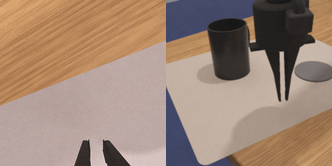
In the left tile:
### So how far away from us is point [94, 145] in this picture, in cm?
17.1cm

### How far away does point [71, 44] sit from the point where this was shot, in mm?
165mm

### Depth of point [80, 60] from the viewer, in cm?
16.6cm

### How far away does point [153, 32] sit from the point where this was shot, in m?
0.162m

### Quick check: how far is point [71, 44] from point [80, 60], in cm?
1.2cm

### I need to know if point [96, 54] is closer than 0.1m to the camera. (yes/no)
no

